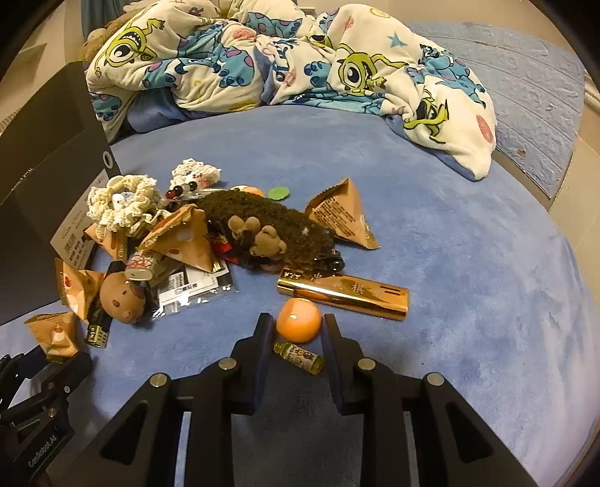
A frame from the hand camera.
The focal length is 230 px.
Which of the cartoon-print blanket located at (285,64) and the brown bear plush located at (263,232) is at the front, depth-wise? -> The brown bear plush
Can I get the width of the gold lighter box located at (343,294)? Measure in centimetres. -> 2.0 centimetres
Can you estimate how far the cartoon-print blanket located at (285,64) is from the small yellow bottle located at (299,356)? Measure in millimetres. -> 651 millimetres
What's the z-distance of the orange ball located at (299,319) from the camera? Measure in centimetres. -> 11.4 centimetres
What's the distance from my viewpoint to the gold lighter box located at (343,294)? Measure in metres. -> 0.128 metres
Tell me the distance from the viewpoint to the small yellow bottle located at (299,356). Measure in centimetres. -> 10.9 centimetres
